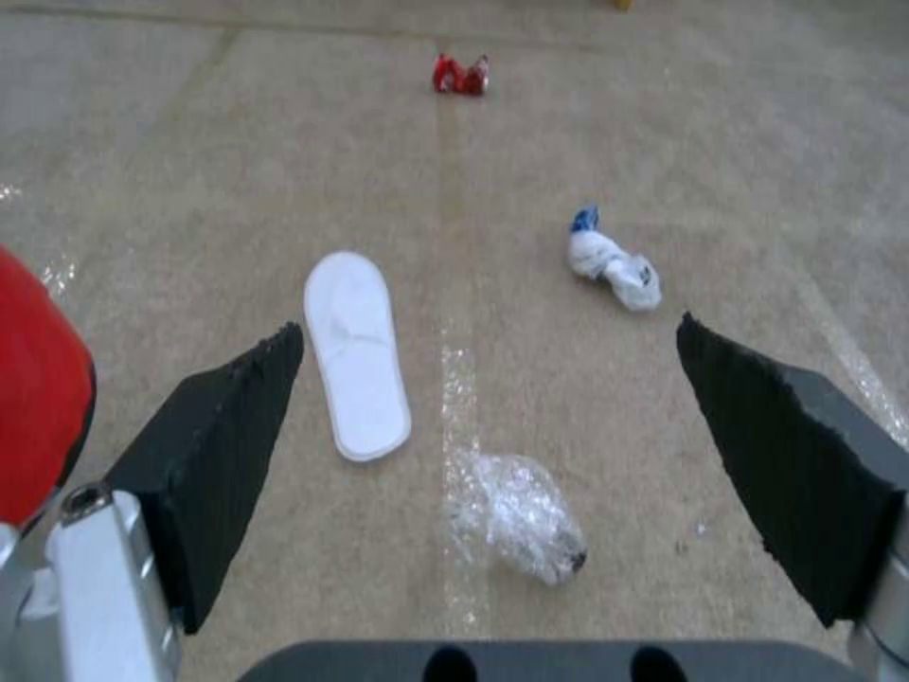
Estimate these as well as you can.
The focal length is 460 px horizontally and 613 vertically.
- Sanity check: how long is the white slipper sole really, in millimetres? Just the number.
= 277
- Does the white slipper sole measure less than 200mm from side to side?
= Yes
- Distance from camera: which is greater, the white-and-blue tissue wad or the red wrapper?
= red wrapper
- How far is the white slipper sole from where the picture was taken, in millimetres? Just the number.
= 574
